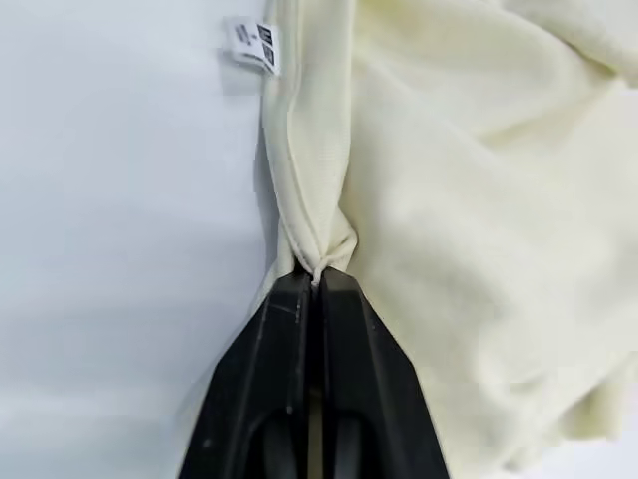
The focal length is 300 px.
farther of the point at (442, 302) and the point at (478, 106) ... The point at (478, 106).
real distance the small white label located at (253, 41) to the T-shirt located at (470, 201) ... 8.6 cm.
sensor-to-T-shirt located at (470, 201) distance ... 10.3 cm.
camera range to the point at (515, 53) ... 12.1 cm.
